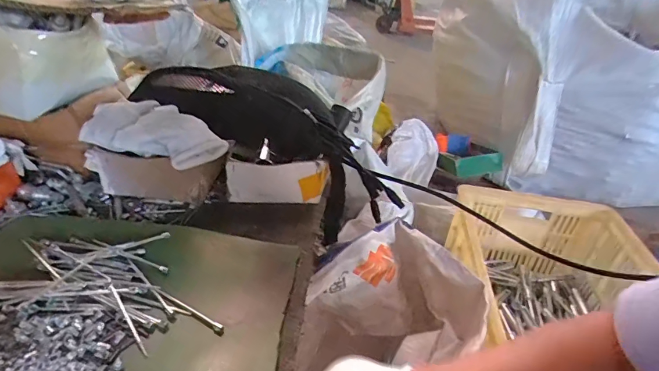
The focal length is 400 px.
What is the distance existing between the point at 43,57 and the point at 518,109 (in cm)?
116.6

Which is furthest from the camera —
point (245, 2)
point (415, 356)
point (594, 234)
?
point (245, 2)

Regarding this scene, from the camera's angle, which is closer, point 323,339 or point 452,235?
point 323,339

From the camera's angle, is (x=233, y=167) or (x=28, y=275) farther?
(x=233, y=167)

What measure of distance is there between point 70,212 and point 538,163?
1083 millimetres

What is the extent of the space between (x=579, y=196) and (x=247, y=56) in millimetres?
1064

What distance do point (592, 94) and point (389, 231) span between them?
84.0 cm

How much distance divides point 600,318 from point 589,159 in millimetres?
980

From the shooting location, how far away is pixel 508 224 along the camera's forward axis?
841mm

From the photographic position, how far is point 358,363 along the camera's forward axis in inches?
12.61

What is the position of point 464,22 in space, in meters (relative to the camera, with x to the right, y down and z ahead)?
(0.449, -0.542, 1.337)

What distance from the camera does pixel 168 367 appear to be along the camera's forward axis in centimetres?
52.0

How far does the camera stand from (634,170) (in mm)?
1147

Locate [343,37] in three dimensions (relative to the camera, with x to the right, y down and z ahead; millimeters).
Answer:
(80, -835, 2271)

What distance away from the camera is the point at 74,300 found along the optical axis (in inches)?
14.47

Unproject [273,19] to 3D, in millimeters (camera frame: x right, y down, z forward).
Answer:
(-154, -456, 1105)

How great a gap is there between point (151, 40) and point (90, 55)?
84.9 centimetres

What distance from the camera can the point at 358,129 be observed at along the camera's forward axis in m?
0.932

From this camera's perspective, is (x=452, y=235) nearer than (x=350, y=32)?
Yes

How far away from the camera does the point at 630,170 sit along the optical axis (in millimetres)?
1149

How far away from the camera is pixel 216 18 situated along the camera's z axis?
1787mm

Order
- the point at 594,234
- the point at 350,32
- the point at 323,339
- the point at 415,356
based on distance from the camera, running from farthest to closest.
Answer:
1. the point at 350,32
2. the point at 594,234
3. the point at 323,339
4. the point at 415,356

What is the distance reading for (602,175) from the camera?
46.53 inches
